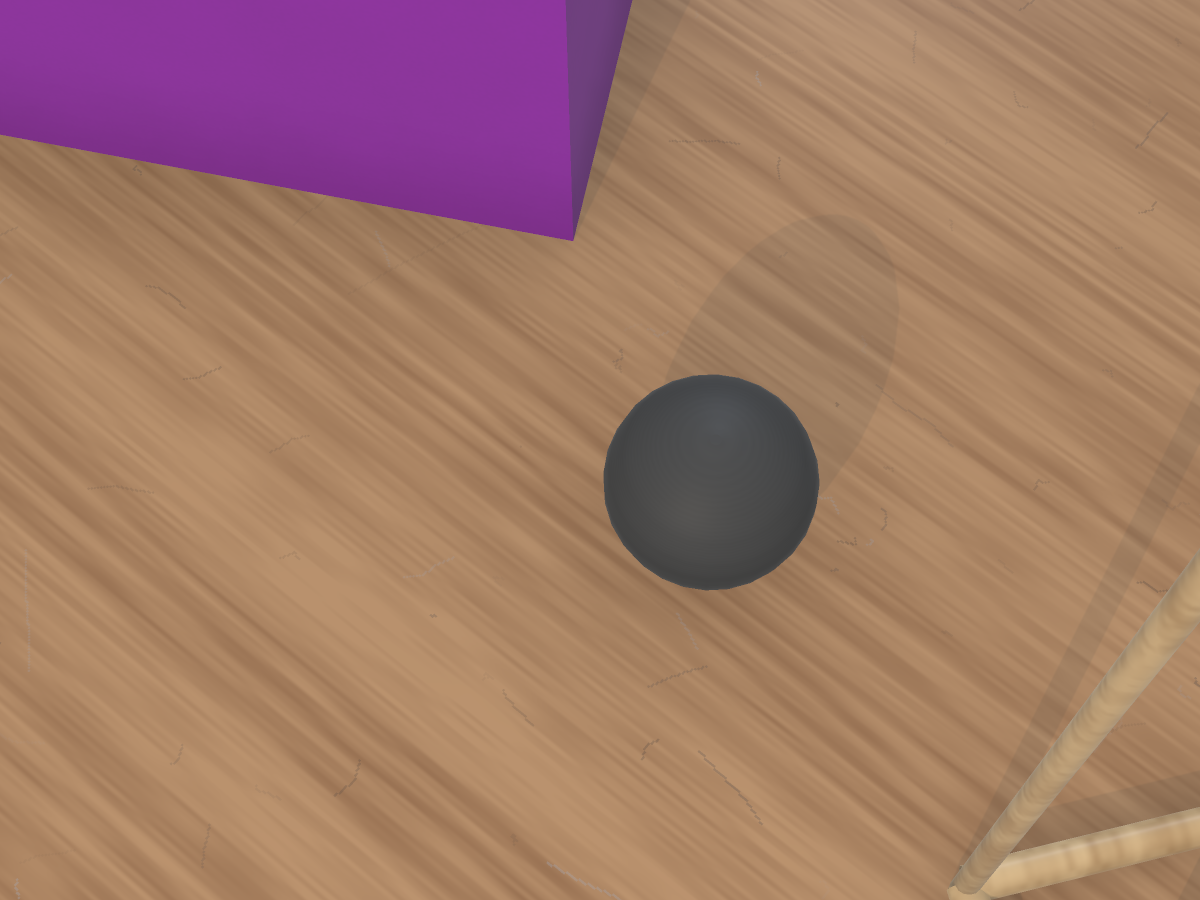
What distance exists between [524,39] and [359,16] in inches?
1.18

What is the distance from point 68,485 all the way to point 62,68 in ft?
0.266

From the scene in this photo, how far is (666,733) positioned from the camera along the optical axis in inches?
15.54

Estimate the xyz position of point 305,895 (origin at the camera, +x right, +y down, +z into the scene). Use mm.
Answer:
(-53, 80, 383)

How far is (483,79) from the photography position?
38.5 cm

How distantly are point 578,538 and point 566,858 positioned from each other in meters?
0.062

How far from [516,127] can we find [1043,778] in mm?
164

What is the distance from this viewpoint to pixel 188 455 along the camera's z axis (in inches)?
16.40

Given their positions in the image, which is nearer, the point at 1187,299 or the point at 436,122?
the point at 436,122

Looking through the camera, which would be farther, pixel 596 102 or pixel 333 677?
pixel 596 102

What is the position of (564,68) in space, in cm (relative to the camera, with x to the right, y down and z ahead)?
(-0.6, -6.8, 37.6)

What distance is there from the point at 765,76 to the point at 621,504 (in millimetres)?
116

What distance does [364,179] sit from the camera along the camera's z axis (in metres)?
0.429

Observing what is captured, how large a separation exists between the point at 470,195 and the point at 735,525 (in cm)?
9.6

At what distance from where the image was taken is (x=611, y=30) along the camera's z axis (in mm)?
430

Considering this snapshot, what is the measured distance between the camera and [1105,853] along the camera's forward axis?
1.239ft

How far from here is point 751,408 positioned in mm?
379

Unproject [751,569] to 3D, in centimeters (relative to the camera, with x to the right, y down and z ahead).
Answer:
(2.7, 2.2, 38.2)

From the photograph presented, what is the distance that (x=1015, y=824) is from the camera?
1.069 feet

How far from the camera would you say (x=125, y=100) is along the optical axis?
0.420 meters
